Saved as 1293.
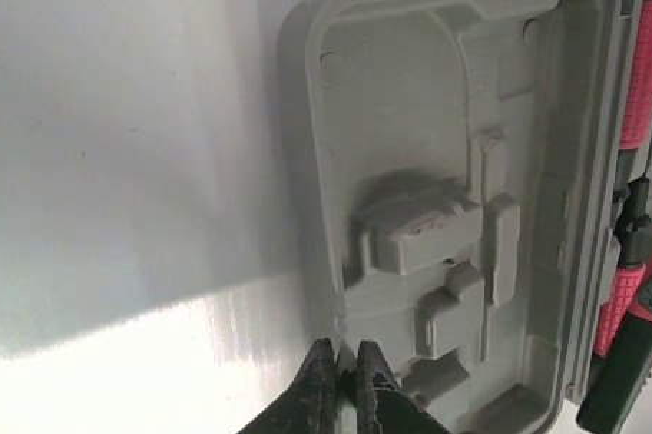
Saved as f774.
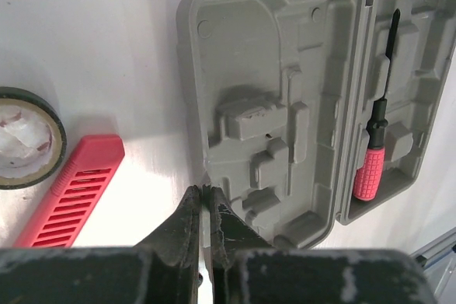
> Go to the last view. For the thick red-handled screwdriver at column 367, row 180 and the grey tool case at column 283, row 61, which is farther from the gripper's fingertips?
thick red-handled screwdriver
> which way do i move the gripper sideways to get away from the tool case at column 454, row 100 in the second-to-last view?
left
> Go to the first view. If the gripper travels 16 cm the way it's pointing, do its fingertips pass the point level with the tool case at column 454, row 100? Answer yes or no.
yes
